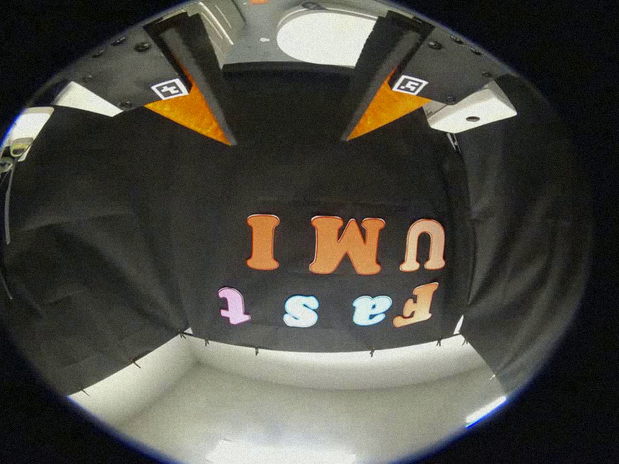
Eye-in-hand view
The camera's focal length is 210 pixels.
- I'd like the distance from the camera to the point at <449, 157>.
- ~1131 mm
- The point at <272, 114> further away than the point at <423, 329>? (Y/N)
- N
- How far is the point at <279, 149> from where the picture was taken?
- ~1056 mm
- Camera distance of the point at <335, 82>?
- ~1025 mm
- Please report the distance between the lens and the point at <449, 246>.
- ~1166 mm
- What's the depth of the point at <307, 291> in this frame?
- ~1184 mm
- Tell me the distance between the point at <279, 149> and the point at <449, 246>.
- ~1287 mm
